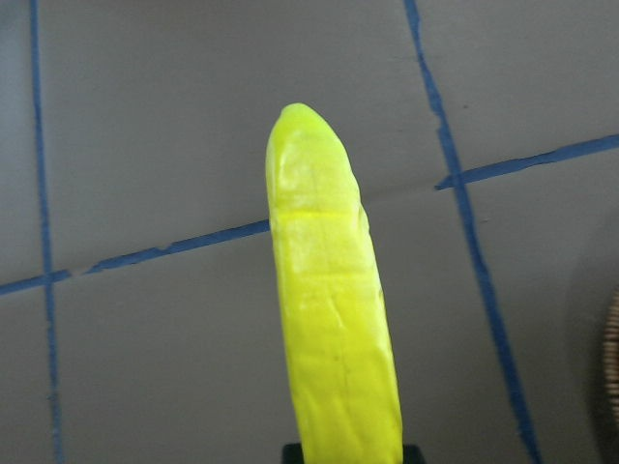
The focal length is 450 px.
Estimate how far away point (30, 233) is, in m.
0.46
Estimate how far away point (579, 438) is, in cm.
30.4
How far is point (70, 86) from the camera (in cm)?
47.8
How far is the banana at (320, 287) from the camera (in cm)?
14.7
